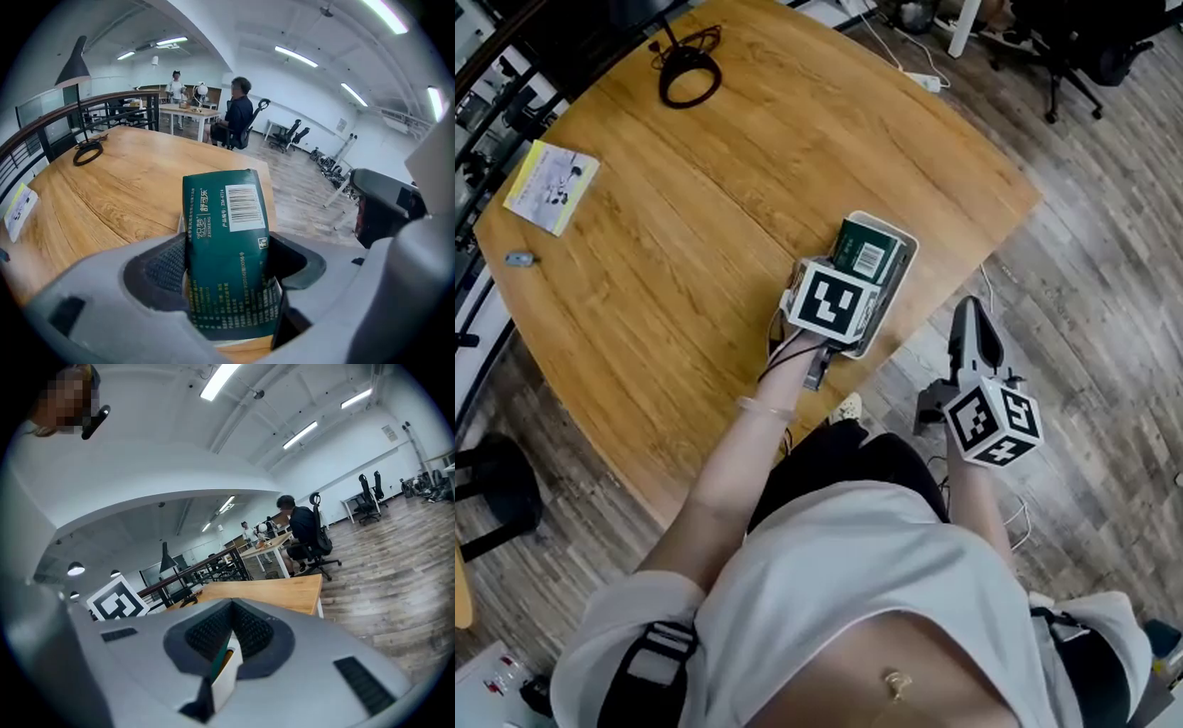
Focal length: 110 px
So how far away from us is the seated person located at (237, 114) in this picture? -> 1.23 metres
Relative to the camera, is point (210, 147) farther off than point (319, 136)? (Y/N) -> N
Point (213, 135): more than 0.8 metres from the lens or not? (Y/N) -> Y
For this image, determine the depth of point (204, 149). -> 0.43 metres
